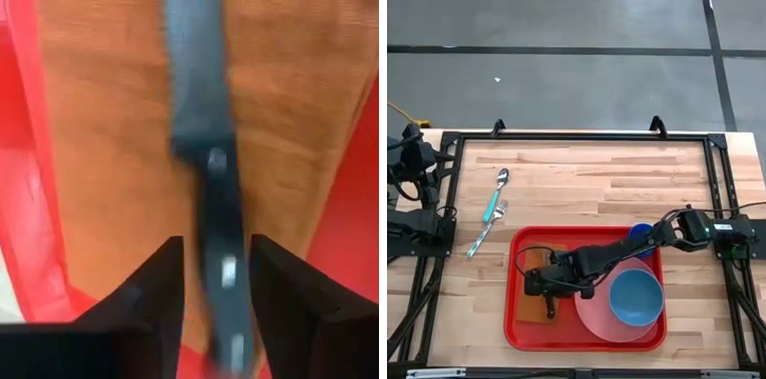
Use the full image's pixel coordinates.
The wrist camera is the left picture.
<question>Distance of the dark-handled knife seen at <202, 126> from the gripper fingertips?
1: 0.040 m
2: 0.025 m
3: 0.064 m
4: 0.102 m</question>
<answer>1</answer>
